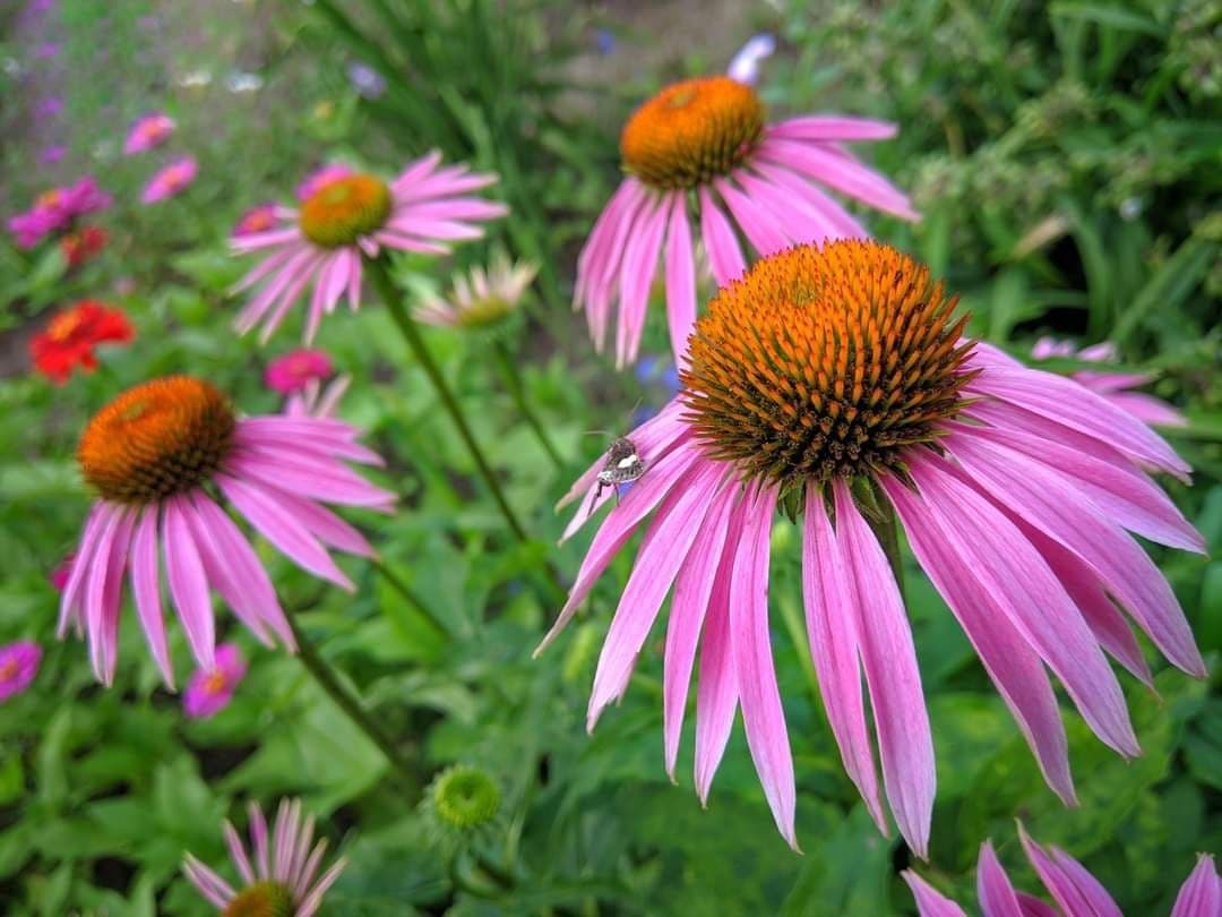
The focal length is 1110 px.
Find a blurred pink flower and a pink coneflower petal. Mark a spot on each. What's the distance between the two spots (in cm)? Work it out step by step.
Blurred pink flower: at (356, 238), depth ≈ 28.1 cm
Pink coneflower petal: at (838, 650), depth ≈ 14.6 cm
Gap across the image ≈ 12.4 cm
Depth gap = 28.1 - 14.6 = 13.5 cm
Distance = sqrt(gap across the image^2 + depth gap^2) = sqrt(12.4^2 + 13.5^2) = 18.3 cm
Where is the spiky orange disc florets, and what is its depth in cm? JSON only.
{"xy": [824, 363], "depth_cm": 16.1}
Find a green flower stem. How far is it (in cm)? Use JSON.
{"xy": [441, 387], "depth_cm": 28.8}
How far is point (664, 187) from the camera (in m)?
0.25
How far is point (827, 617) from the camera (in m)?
0.15
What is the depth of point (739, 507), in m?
0.17
